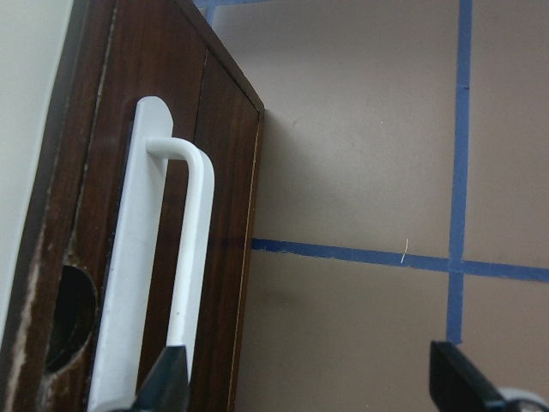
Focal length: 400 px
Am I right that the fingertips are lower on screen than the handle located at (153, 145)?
Yes.
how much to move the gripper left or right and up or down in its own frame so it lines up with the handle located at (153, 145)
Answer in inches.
Shift 3 in left and 3 in up.
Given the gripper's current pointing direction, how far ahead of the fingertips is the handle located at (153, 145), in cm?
Approx. 3 cm.
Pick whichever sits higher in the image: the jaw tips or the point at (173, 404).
In the image, the jaw tips appear higher than the point at (173, 404).
